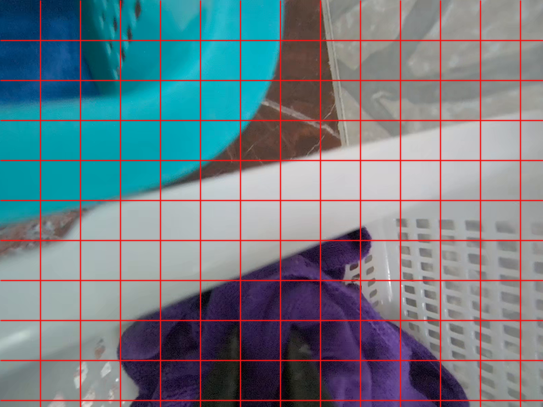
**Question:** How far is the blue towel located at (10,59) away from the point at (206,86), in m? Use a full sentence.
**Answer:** A straight line from the blue towel located at (10,59) to the point at (206,86) would be 0.113 meters long.

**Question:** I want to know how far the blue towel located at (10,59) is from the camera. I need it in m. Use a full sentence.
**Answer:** The distance between the camera and the blue towel located at (10,59) comes out to 0.089 meters.

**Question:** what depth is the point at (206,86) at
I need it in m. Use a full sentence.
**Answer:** Looking through the camera, the point at (206,86) is about 0.040 meters away.

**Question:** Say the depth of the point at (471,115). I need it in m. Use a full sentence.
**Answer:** The camera is separated from the point at (471,115) by 0.169 meters.

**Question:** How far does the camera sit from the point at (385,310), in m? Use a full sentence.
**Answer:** The estimated depth of the point at (385,310) from the camera is 0.205 meters.

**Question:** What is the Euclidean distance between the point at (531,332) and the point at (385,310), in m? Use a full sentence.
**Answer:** The vector from the point at (531,332) to the point at (385,310) has a length of 0.085 meters.

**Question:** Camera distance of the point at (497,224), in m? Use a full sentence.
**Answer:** Judging by eye, the point at (497,224) is 0.138 meters from the camera.

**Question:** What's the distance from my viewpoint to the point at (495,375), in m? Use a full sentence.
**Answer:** Looking through the camera, the point at (495,375) is about 0.161 meters away.

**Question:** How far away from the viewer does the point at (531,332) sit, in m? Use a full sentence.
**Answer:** Measured from the camera, the point at (531,332) is 0.143 meters away.

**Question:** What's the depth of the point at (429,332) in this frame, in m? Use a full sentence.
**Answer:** The point at (429,332) lies at roughly 0.186 meters from the camera.

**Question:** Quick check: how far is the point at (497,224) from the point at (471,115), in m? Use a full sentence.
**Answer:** The actual distance between the point at (497,224) and the point at (471,115) is close to 0.078 meters.

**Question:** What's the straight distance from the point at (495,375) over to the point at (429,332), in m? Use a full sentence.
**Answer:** Going straight from the point at (495,375) to the point at (429,332) covers 0.038 meters.

